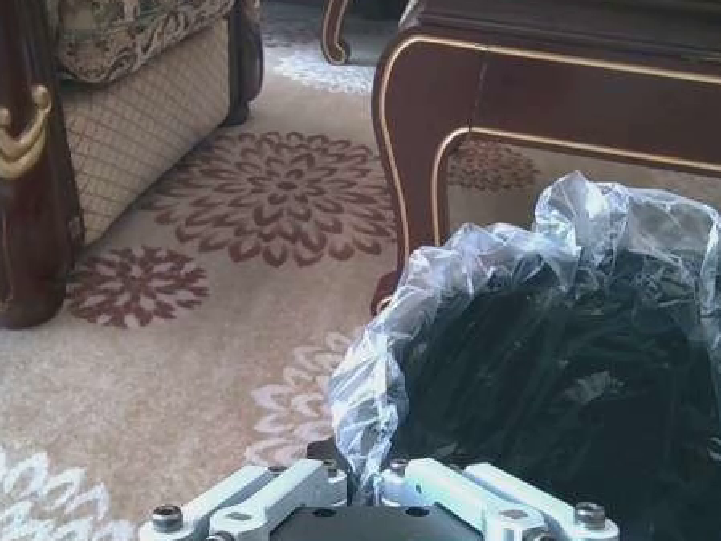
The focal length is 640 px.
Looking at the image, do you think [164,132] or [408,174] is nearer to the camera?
[408,174]

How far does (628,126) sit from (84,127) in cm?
70.9

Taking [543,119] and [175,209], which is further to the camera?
[175,209]

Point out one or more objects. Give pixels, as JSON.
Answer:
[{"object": "black bag liner", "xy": [578, 331]}]

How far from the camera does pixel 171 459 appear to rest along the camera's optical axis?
699 mm

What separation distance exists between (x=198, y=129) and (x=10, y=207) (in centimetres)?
61.0

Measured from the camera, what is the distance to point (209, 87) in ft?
4.306

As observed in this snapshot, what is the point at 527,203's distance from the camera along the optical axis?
1.348 m

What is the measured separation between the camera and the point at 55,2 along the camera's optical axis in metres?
0.771

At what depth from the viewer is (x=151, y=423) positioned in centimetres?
74.2

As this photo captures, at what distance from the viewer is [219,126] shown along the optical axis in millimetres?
1425

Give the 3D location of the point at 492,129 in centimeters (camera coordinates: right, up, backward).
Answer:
(15.4, 16.6, -76.6)

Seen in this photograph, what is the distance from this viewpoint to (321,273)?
3.449 ft

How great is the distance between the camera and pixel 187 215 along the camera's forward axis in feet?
3.812

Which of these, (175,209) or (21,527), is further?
(175,209)

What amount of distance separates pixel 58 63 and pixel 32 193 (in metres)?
0.184

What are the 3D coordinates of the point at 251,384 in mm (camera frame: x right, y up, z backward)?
(-143, -150, -817)

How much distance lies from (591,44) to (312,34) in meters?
1.803
